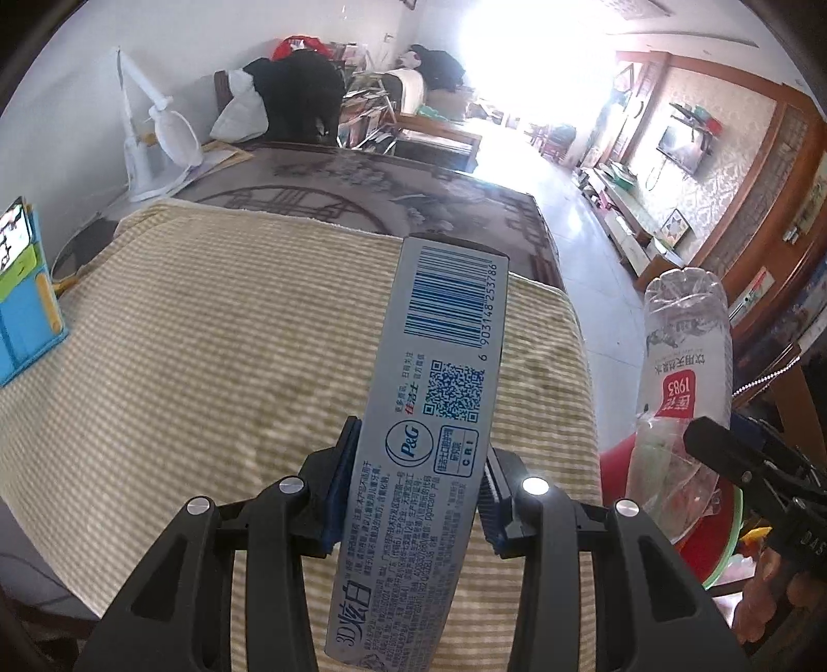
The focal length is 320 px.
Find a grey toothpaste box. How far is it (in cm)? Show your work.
Location: (440, 392)
Edge pixels: (356, 443), (484, 470)
Span in pixels = √((484 - 356)² + (470 - 443)²) = 131 px
True span ≈ 3.8 cm
Distance from the camera = focal length · true span / span in pixels = 320 · 3.8 / 131 = 9.3 cm
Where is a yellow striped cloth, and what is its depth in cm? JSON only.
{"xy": [206, 336], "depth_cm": 27.2}
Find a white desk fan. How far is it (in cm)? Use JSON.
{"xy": [179, 139], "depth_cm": 39.4}
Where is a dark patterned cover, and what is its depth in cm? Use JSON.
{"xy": [361, 186], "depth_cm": 51.3}
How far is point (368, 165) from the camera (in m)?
0.58
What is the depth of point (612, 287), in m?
1.94
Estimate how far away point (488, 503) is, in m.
0.08
